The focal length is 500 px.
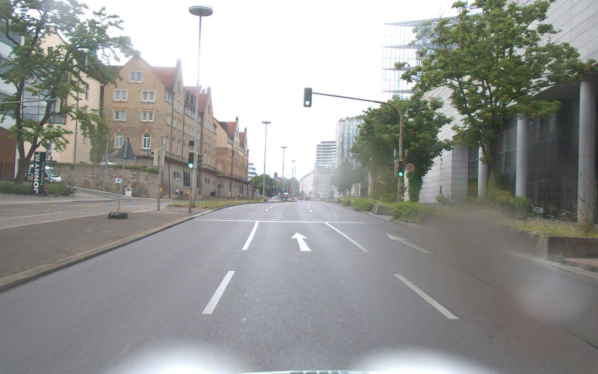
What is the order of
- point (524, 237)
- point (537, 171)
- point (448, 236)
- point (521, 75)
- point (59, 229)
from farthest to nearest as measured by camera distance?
point (537, 171), point (521, 75), point (448, 236), point (59, 229), point (524, 237)

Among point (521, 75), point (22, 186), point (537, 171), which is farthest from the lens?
point (22, 186)

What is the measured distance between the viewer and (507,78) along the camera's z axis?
1884cm

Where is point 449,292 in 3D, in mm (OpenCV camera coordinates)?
(2177, 1541, 7510)

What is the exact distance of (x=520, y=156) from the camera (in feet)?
101

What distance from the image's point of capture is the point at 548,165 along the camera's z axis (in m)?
29.0

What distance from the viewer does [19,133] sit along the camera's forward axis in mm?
43012

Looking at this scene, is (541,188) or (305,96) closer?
(305,96)

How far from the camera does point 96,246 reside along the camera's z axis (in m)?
11.5

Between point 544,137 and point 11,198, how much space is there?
1504 inches

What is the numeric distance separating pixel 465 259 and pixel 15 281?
8.50 m

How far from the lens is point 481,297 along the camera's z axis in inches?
285

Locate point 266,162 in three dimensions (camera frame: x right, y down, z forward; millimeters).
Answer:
(-5854, -3237, 78404)

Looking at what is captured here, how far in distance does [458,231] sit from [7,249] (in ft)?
39.5

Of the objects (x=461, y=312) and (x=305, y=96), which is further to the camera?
(x=305, y=96)

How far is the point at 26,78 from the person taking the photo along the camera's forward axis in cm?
3843

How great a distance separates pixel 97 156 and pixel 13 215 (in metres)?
48.9

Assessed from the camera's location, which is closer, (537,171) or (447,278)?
(447,278)

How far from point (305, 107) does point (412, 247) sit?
15.0m

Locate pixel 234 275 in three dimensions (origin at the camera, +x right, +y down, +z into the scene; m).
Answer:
(-1.20, 1.51, 8.71)

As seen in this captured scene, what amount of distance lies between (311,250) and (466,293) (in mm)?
5308

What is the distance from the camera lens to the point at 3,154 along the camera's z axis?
49.6 meters

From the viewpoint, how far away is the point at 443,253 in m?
11.9
